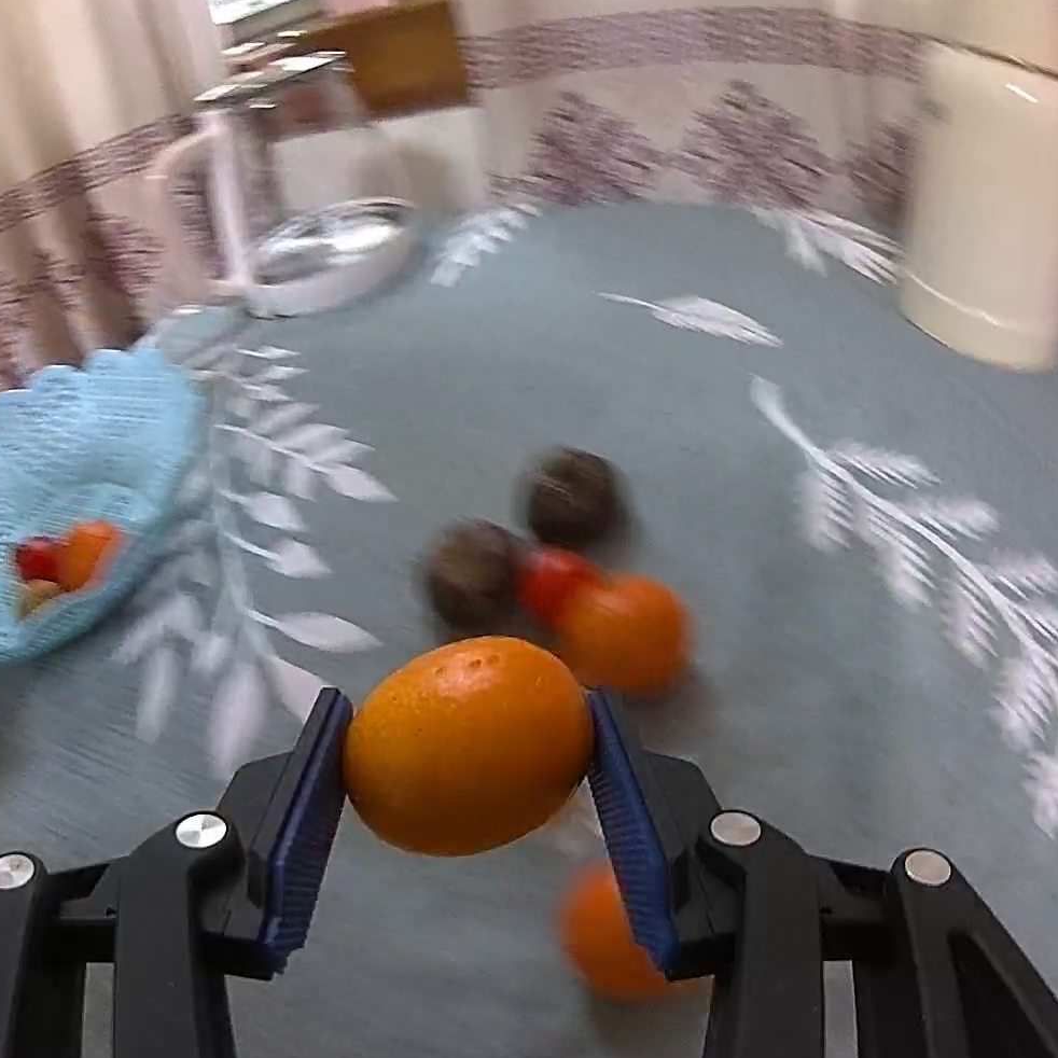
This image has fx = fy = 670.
### Could you estimate how far the small red fruit at [555, 574] is from the camera, in inches? Answer in a sentence.
Seen from the camera, the small red fruit at [555, 574] lies at a depth of 8.8 inches.

### Give the 3D distance separating the small red fruit at [555, 574] and the oval orange fruit at [464, 749]. Use inches. Answer in a sentence.
distance from the small red fruit at [555, 574] to the oval orange fruit at [464, 749] is roughly 5.2 inches

### Please work out how wide the oval orange fruit at [464, 749] is. Use inches. Answer in a sentence.
In reality, the oval orange fruit at [464, 749] is 1.7 inches wide.

